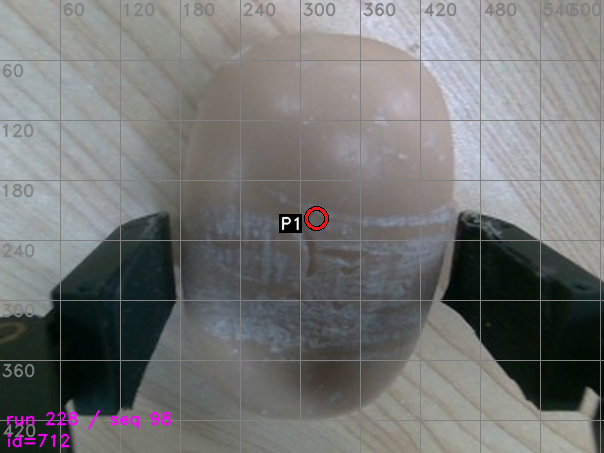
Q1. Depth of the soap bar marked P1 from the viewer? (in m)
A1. It's about 0.070m away.

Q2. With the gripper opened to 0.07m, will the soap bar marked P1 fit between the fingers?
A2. Yep.

